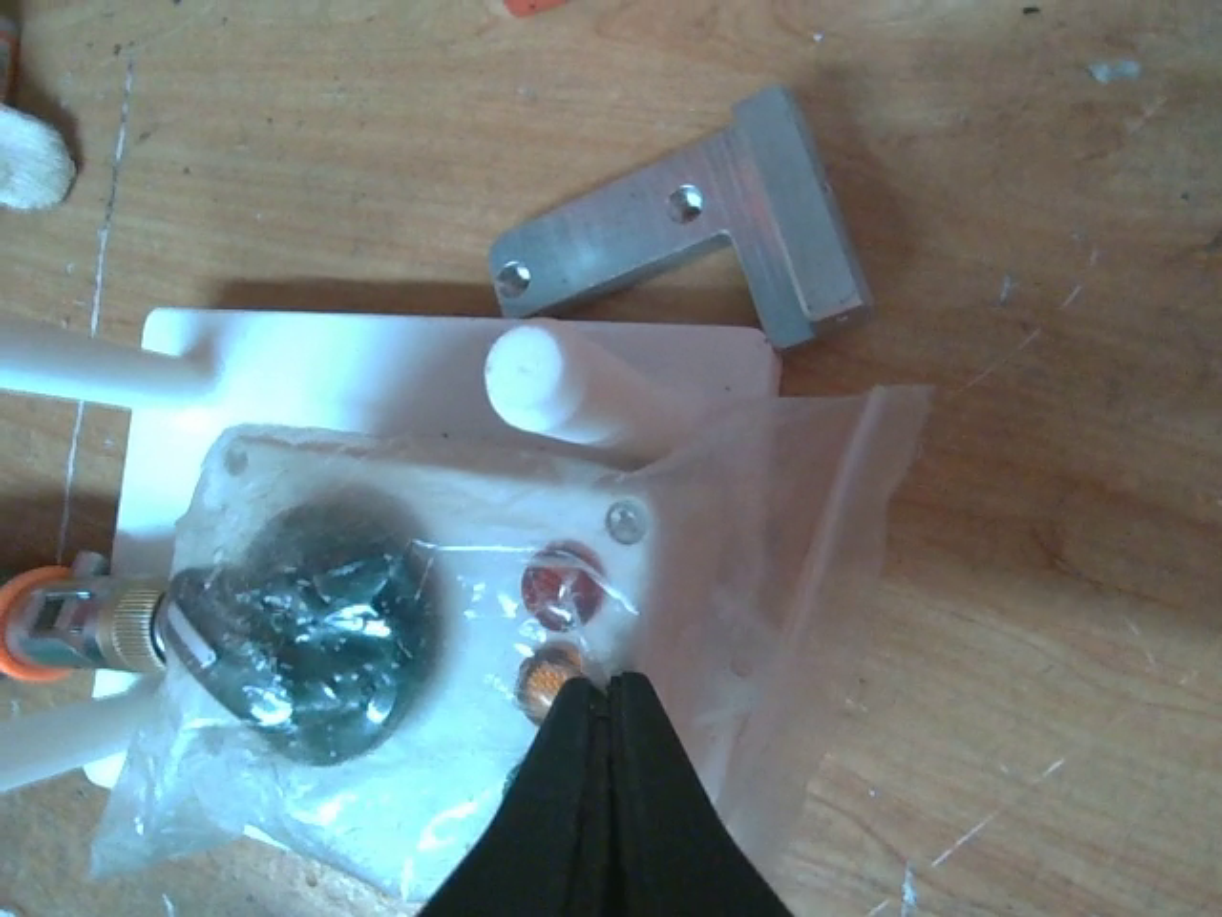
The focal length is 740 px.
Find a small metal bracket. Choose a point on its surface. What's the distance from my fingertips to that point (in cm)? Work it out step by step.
Where the fingertips would meet: at (611, 710), depth ≈ 9.6 cm
Small metal bracket: at (749, 190), depth ≈ 14.2 cm
Ahead = object depth - fingertip depth = 14.2 - 9.6 = 4.6 cm
Right of the fingertips ≈ 2.7 cm
Down from the fingertips ≈ -8.4 cm
Straight-line distance = √(ahead² + right² + down²) = √(4.6² + 2.7² + (-8.4)²) = 10.0 cm
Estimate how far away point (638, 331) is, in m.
0.14
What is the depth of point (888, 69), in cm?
14.7
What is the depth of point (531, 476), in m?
0.11
